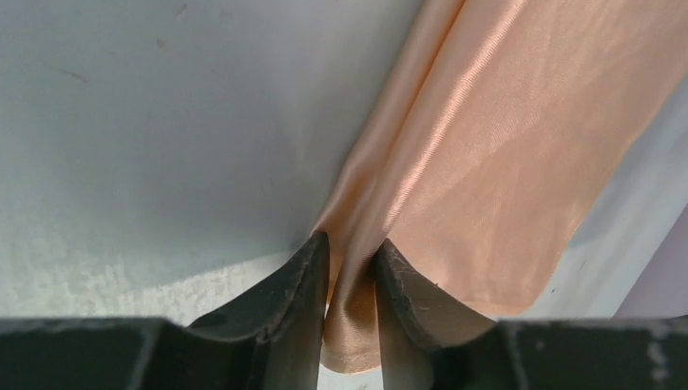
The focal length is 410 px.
What is the depth separation between the spot at pixel 171,149 and the spot at pixel 478,2, the farther of the two? Report lengths in cm. Roughly is fine. About 3 cm.
Distance of the spot at pixel 175,73 relative to the spot at pixel 422,61? Report lengths in cm. Roughly is fine. About 8 cm apart.
Length of the straight line joining the spot at pixel 579,237 and the spot at pixel 478,2? Report lengths in cm. Roughly is fine. Just about 28 cm.
So is the spot at pixel 422,61 further from the camera than 20 cm, would you say? nope
Could you figure out which of the spot at pixel 681,153 and the spot at pixel 579,237 is farther away? The more distant is the spot at pixel 681,153.
Check: the spot at pixel 344,109 nearer than 6 cm to camera? nope
